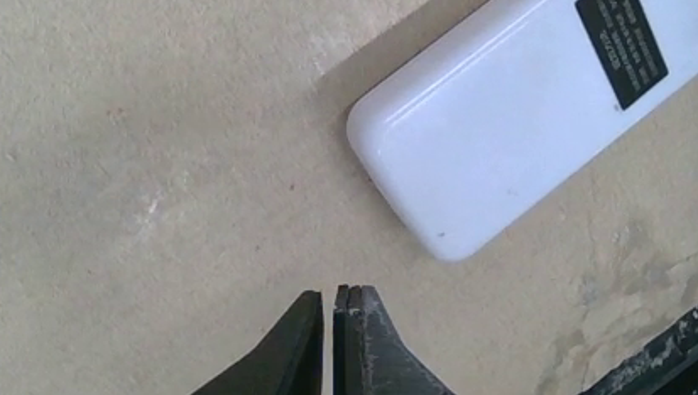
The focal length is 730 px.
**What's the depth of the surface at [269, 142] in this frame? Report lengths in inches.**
7.4 in

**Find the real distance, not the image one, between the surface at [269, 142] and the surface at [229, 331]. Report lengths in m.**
0.058 m

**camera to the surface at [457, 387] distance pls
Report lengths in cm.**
24.9 cm

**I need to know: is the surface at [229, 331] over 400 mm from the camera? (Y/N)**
N

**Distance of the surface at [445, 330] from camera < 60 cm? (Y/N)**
Y

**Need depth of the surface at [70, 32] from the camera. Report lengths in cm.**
16.4 cm

